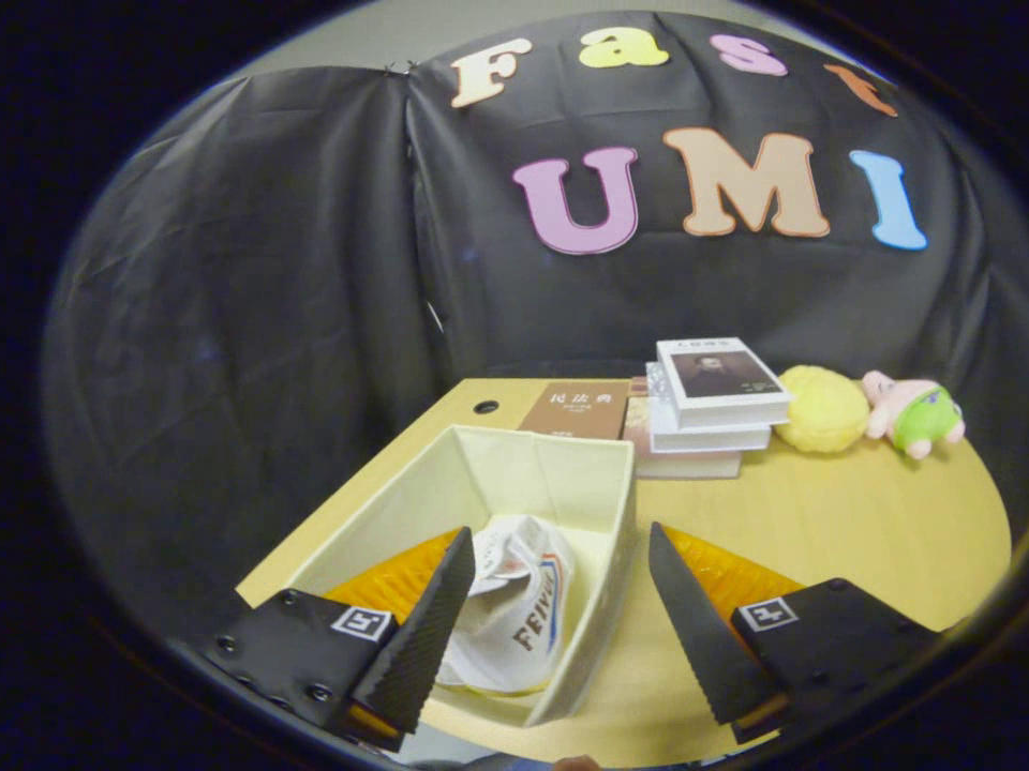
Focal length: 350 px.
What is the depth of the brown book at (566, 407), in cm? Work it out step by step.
Actual span ~ 16.1 cm
Opposite edges: (533, 406), (624, 411)
Span in pixels = sqrt((624 - 533)**2 + (411 - 406)**2) = 91 px
Depth = focal length * actual span / span in pixels = 350 * 16.1 / 91 = 61.9 cm
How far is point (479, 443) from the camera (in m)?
0.35
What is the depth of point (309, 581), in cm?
17.9
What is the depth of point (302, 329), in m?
0.60
